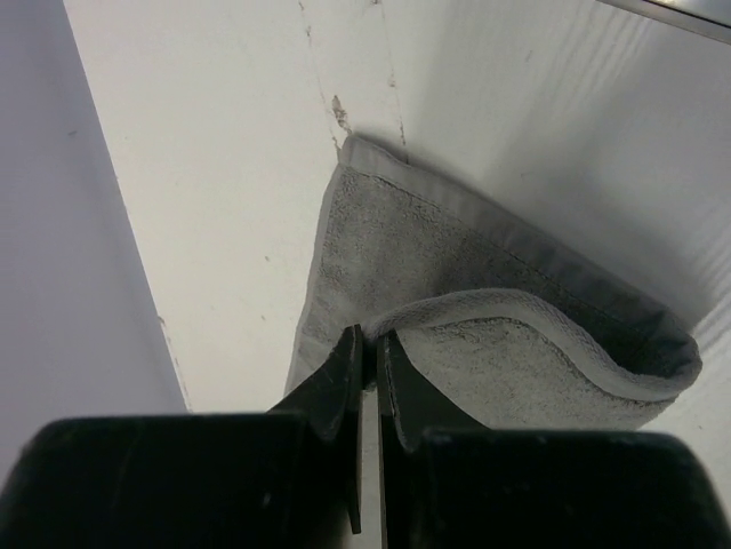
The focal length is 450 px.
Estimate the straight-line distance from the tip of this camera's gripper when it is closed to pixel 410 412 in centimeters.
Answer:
7.2

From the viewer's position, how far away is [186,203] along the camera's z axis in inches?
13.93

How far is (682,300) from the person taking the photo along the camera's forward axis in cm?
16.7

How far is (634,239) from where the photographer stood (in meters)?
0.166

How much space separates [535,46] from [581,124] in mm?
31

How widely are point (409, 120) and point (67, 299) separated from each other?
454mm

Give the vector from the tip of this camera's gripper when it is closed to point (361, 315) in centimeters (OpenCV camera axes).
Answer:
(-0.7, 0.3, 13.3)

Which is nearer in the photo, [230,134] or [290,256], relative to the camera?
[230,134]

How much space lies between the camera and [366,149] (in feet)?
0.700

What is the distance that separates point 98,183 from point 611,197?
45.5cm

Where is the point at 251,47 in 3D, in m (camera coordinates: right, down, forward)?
(-0.062, -0.119, 0.226)

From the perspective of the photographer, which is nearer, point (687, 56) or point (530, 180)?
point (687, 56)

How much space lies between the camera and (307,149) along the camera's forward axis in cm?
24.2

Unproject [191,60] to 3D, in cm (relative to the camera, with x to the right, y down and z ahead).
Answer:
(-10.7, -12.9, 25.9)

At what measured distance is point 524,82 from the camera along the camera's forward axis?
0.159 metres

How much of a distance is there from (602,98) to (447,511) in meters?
0.156

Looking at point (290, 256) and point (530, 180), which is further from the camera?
point (290, 256)

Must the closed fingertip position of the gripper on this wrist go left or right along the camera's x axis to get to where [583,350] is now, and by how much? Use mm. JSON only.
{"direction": "right", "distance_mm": 79}

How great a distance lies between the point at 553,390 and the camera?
0.185 meters

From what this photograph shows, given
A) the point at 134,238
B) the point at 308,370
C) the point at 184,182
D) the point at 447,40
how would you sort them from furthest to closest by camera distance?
1. the point at 134,238
2. the point at 308,370
3. the point at 184,182
4. the point at 447,40

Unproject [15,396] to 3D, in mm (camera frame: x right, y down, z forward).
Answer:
(-393, 125, 485)

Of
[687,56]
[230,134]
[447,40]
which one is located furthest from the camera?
[230,134]

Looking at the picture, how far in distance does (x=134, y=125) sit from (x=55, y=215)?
0.156 metres

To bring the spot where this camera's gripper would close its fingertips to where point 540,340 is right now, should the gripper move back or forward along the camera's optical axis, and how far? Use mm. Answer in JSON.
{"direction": "forward", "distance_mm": 24}

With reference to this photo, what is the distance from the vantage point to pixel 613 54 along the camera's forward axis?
139 millimetres

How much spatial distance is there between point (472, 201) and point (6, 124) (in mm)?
378

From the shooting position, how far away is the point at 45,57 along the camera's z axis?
34.8 centimetres
